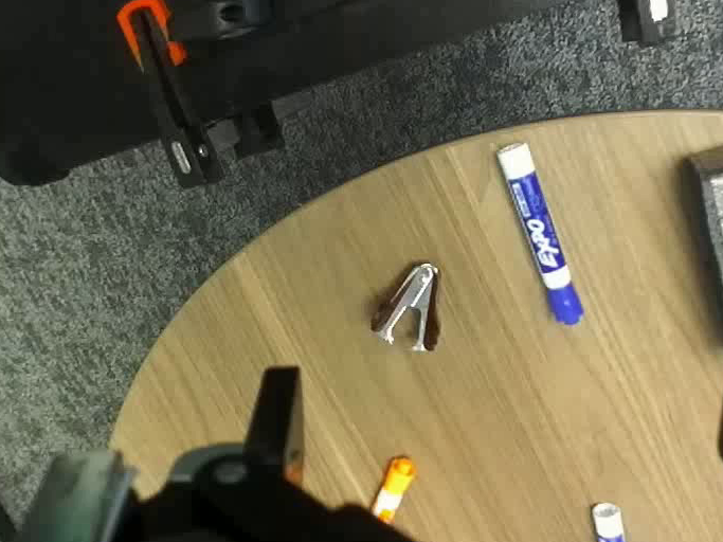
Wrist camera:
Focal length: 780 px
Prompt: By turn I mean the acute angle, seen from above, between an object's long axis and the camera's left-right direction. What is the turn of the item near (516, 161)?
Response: 67 degrees

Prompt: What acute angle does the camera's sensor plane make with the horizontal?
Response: 26 degrees

